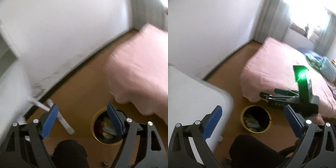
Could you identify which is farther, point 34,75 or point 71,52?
point 71,52

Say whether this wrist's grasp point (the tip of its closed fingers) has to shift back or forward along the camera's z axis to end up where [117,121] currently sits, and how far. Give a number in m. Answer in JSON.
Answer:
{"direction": "back", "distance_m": 0.054}

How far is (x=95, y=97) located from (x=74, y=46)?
61.5 centimetres

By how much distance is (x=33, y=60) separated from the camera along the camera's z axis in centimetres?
60.3

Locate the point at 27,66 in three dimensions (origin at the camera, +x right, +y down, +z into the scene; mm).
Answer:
(-525, -162, 588)

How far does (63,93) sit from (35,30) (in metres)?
0.742

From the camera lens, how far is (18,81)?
0.621ft

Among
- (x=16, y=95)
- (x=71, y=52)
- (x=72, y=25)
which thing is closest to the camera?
(x=16, y=95)

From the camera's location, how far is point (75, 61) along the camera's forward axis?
3.219ft

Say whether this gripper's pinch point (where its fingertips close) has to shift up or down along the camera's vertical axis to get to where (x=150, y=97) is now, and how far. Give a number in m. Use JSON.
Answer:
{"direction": "down", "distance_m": 0.027}

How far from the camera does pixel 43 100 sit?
88.3 cm

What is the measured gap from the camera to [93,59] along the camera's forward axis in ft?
3.774

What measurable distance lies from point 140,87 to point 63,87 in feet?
2.767

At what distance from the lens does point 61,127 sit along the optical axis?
2.246 ft

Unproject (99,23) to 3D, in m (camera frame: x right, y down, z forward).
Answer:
(0.232, -0.864, 0.881)

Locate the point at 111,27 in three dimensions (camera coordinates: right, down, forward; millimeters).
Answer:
(493, -990, 1084)

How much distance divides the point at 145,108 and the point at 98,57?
983mm

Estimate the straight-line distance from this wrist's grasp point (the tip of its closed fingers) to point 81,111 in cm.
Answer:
65.1

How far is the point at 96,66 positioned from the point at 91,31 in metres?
0.481

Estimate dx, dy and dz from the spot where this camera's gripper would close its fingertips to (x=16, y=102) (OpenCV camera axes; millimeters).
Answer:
(-162, 7, 8)

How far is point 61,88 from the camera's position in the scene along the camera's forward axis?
0.965 meters

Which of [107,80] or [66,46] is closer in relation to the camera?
[66,46]

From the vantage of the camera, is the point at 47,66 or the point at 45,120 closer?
the point at 45,120

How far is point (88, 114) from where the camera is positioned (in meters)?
0.705

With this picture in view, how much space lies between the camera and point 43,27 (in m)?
0.490

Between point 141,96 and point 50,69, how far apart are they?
83.8cm

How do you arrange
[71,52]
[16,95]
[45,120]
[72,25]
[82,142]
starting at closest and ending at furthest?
[45,120] < [16,95] < [82,142] < [72,25] < [71,52]
